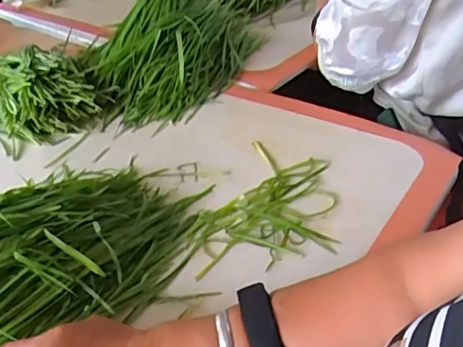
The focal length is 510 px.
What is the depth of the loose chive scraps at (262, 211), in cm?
57.9
